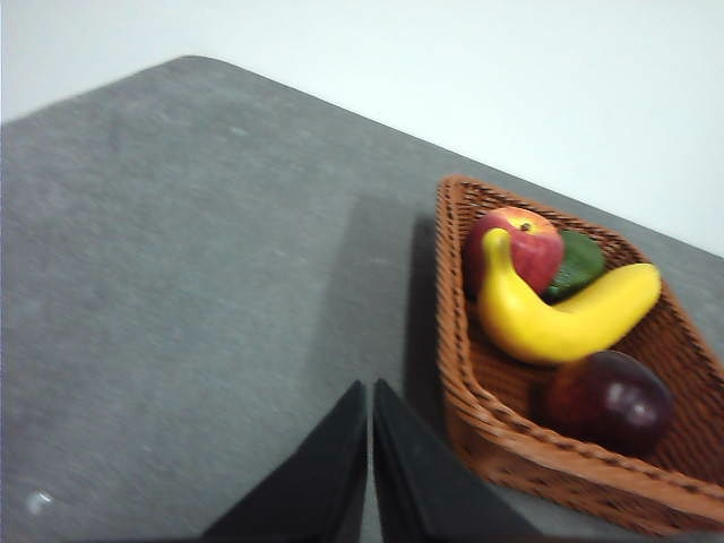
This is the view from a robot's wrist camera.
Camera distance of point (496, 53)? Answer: 63.5 centimetres
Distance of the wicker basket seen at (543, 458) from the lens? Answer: 21.3 centimetres
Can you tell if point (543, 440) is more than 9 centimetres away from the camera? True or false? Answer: True
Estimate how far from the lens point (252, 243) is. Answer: 35.9 centimetres
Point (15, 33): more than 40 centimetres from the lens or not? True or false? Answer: True
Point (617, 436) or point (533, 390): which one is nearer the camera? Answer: Point (617, 436)
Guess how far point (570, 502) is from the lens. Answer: 26.1 centimetres
